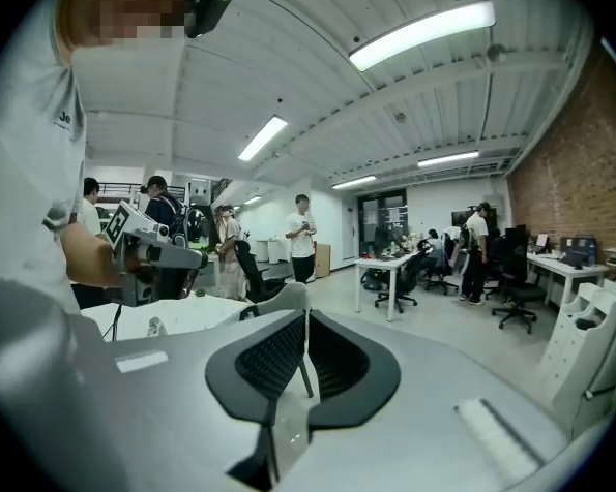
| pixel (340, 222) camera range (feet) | 15.8 |
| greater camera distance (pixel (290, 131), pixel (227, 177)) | pixel (227, 177) |
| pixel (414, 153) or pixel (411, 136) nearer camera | pixel (411, 136) |
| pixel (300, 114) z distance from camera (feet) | 6.0 |
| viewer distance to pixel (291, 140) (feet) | 8.2 |
